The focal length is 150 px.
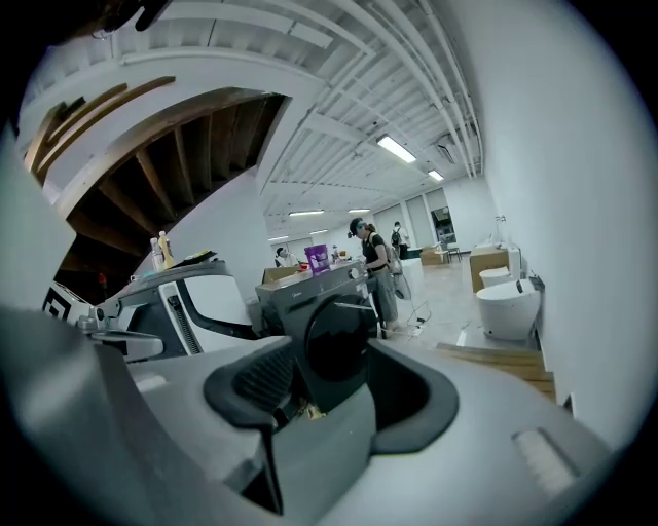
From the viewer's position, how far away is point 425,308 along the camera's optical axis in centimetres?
220.0

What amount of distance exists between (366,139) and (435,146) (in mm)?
1777

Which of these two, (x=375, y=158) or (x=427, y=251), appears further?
(x=427, y=251)

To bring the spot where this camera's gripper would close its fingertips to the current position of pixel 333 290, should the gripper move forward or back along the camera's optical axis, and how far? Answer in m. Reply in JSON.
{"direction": "forward", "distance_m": 0.727}

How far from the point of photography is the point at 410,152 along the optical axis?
7.010ft

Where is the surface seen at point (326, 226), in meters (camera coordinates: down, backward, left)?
(-1.237, -5.017, 0.195)

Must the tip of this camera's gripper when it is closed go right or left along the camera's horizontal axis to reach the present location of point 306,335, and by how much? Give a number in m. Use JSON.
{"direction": "left", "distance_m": 0.119}

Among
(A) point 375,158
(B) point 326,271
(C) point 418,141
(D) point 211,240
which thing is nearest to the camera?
(B) point 326,271

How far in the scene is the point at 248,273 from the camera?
1.84m

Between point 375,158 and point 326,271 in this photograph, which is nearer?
point 326,271

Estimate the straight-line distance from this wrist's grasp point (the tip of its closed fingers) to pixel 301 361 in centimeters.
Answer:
74.2

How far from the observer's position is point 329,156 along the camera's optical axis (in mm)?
2411

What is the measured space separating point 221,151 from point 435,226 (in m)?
5.15

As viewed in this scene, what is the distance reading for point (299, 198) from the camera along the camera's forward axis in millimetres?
3830

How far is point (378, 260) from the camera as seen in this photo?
1.64 metres

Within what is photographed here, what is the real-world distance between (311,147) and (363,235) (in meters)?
1.65

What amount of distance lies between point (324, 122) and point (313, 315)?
83.37 inches

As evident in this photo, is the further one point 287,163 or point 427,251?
point 427,251

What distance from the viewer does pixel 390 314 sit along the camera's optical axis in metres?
1.73

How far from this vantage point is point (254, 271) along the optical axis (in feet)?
6.23

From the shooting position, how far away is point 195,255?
0.68m

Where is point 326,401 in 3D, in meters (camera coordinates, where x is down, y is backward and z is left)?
(0.805, -0.734, 0.035)

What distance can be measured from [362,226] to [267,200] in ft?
9.02

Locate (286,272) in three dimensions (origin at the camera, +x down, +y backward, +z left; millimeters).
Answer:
(98, -1682, 512)

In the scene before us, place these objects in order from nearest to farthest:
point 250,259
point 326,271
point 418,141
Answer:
point 326,271
point 250,259
point 418,141

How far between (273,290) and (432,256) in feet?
15.28

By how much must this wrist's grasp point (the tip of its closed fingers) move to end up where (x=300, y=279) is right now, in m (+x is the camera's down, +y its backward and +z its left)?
(0.030, -0.689, 0.158)
